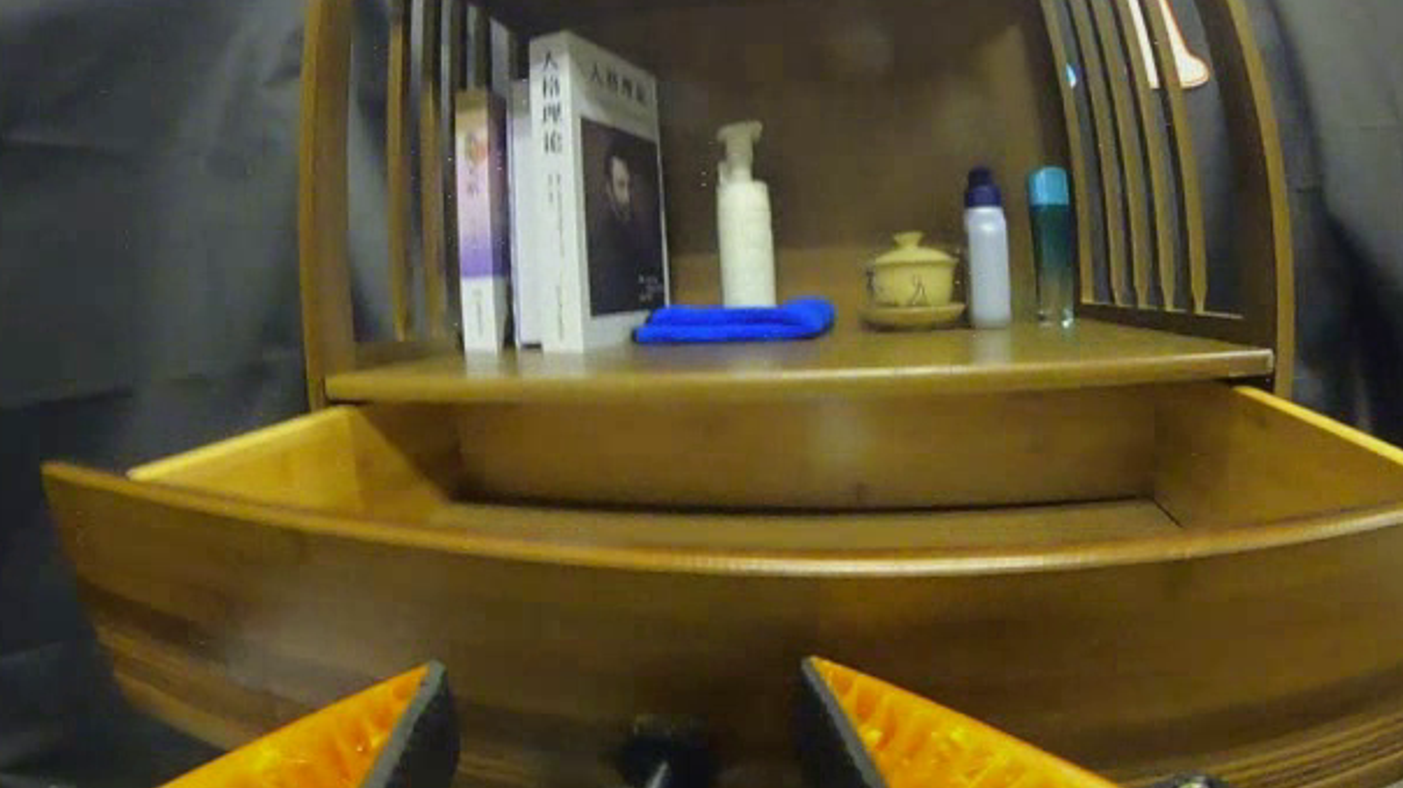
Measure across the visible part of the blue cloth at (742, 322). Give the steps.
Actual size ~ 14.4 cm
Edges: (636, 329), (834, 317)
Apparent size = sqrt((834 - 636)**2 + (329 - 317)**2) = 198 px
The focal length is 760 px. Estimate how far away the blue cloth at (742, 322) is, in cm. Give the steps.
Distance from the camera = focal length * actual size / apparent size = 760 * 14.4 / 198 = 55.3 cm
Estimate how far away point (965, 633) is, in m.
0.152
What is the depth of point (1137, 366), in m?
0.295
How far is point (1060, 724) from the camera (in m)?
0.146
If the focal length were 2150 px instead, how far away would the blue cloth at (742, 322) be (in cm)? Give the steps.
Distance from the camera = focal length * actual size / apparent size = 2150 * 14.4 / 198 = 156.4 cm
